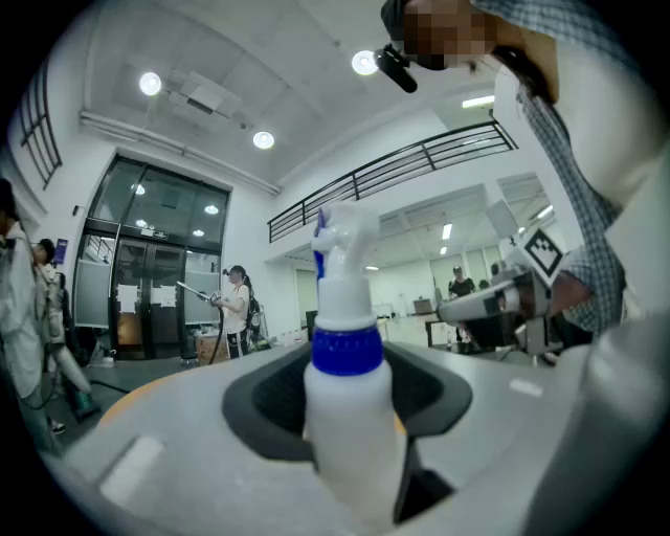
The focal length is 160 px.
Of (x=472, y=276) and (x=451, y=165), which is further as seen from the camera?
(x=472, y=276)

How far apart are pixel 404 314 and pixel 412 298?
0.700 m

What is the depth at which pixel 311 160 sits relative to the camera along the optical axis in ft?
10.672

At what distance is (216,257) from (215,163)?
6.634ft

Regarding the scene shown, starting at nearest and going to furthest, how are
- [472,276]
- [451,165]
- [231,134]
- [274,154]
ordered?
1. [451,165]
2. [231,134]
3. [274,154]
4. [472,276]

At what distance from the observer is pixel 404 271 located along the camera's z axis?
5905mm

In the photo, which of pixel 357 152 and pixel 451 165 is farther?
pixel 357 152

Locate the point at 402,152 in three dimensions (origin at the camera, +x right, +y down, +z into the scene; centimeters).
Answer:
(105.9, -187.3, 213.6)

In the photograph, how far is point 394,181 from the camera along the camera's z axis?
2.210 m

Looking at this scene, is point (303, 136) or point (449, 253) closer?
point (303, 136)

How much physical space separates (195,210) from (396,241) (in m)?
4.420

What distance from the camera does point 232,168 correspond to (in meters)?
2.771

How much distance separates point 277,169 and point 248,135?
1.138m

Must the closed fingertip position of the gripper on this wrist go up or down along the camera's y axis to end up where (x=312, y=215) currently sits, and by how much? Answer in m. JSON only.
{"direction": "up", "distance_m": 1.043}

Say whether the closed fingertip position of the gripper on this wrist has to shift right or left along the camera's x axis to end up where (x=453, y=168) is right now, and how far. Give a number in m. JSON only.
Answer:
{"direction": "right", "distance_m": 1.560}

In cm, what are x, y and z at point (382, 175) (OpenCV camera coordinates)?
(73.0, -148.6, 229.6)

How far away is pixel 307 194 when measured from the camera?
127.12 inches

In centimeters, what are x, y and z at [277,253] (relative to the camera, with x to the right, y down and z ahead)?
(-130.9, -29.0, 334.6)

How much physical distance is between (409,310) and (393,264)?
6.260 feet

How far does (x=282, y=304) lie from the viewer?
3788 mm

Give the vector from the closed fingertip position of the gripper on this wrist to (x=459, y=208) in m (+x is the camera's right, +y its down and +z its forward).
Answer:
(2.016, -1.025, 2.055)

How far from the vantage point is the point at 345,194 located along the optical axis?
8.624 ft

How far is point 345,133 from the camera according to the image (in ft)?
8.765

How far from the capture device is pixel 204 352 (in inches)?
80.49

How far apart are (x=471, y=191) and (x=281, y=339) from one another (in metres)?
4.443

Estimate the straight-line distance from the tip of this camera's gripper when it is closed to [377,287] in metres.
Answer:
6.556

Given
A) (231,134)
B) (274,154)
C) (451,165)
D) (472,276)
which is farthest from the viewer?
(472,276)
